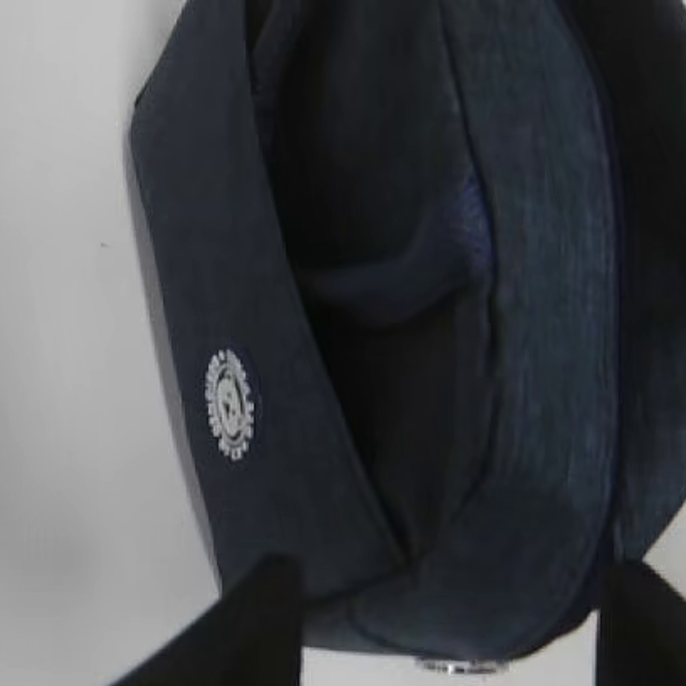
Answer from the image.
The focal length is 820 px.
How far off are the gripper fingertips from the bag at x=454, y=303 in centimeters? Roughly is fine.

8 centimetres

